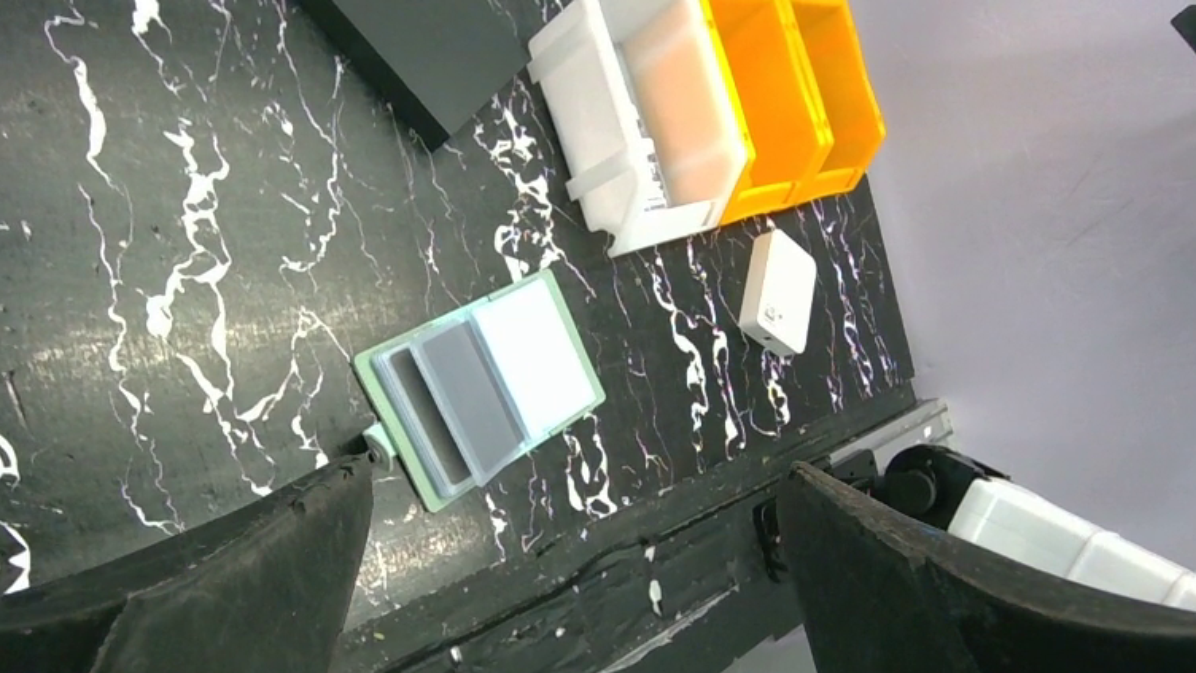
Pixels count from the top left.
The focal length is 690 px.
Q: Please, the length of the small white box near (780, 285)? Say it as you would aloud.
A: eleven centimetres
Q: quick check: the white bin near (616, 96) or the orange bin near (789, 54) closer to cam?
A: the white bin
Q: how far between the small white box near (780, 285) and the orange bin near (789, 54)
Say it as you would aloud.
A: twenty centimetres
